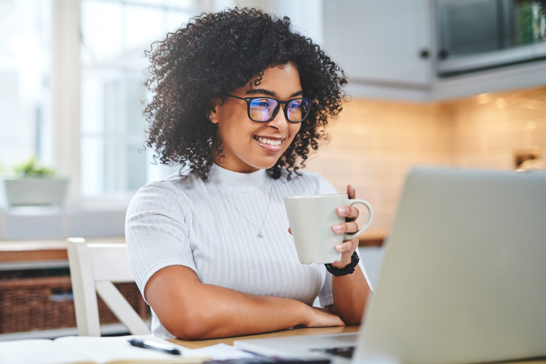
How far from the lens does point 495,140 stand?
2814 millimetres

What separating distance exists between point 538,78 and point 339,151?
1.01 m

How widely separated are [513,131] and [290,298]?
2.05 metres

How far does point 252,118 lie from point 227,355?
544 mm

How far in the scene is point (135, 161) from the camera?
2688 millimetres

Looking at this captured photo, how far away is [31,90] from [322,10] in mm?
1453

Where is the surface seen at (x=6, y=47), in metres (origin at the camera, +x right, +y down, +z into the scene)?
(-1.28, -0.65, 2.49)

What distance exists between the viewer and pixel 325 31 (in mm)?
2436

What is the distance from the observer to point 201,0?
2814 mm

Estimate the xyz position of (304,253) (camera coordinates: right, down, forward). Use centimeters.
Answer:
(5, 11, 78)

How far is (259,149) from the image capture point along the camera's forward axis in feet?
3.75

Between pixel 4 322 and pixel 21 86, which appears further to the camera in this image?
pixel 21 86

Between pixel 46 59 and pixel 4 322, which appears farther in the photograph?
pixel 46 59

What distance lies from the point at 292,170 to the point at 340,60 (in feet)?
3.88

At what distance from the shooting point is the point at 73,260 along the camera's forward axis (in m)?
1.15

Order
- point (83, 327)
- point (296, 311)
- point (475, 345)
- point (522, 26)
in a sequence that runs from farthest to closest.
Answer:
point (522, 26) > point (83, 327) > point (296, 311) > point (475, 345)

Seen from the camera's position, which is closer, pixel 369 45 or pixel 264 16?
pixel 264 16

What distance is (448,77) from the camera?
269cm

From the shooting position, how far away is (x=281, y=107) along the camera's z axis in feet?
3.69

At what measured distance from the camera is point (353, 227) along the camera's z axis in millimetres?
783

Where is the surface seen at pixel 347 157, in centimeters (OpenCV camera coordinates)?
(41, -13, 284)

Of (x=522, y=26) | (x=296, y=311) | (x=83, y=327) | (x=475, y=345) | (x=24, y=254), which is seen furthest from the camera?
(x=522, y=26)

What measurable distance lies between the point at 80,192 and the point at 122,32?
2.76 ft
